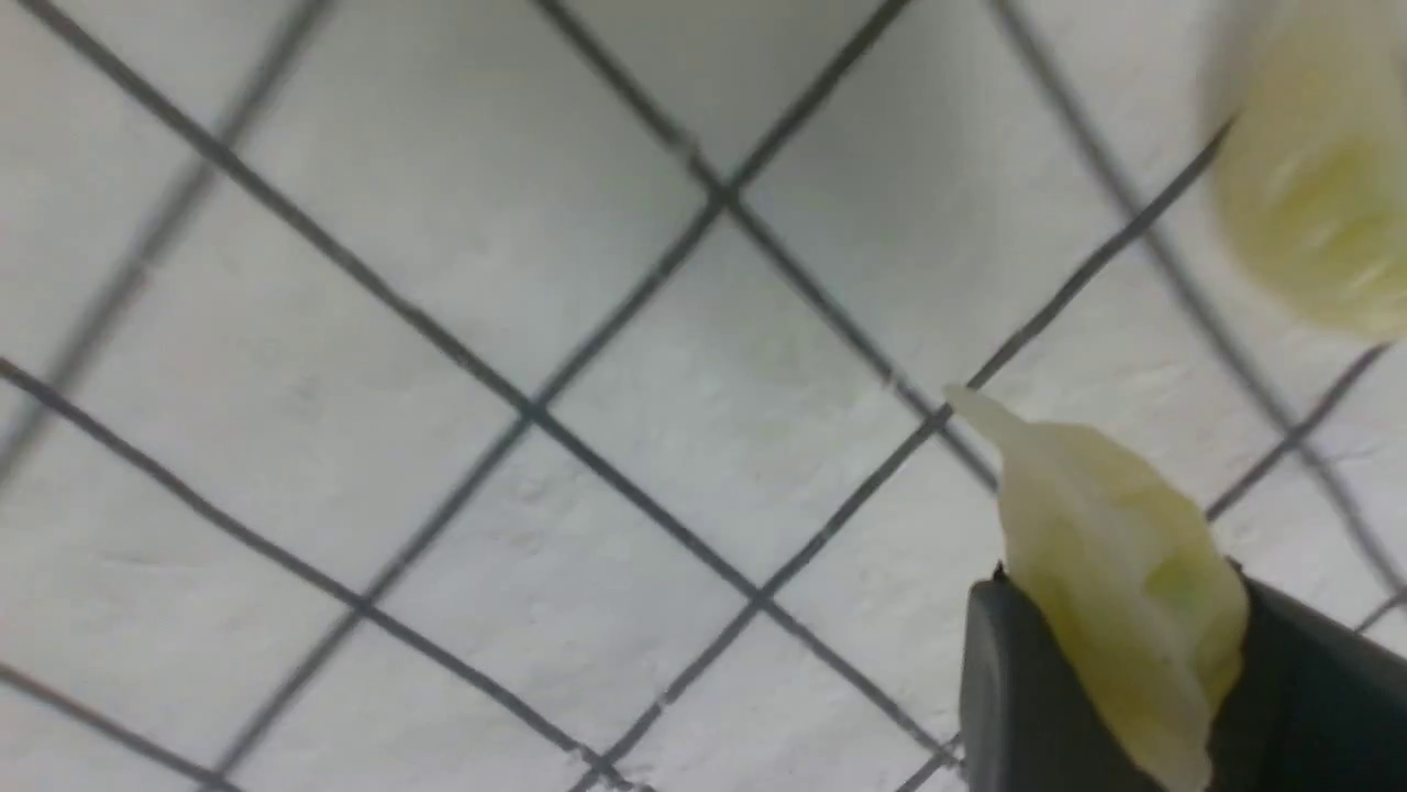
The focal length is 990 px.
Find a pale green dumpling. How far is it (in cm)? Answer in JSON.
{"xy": [1126, 575], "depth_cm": 9.0}
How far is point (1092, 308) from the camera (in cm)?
15.5
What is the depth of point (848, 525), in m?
0.16
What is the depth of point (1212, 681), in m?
0.09
